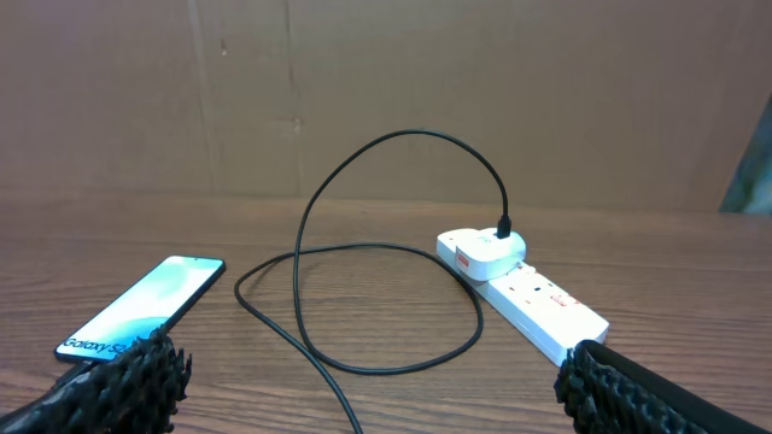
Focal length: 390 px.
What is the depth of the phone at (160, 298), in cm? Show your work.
Real size ~ 15.5 cm
Opposite edges: (85, 360), (211, 258)
Size in pixels = sqrt((211 - 85)**2 + (360 - 258)**2) = 162 px
Distance = focal length * real size / size in pixels = 390 * 15.5 / 162 = 37.3 cm
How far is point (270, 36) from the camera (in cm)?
54.7
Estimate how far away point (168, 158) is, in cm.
63.6
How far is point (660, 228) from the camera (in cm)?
54.1
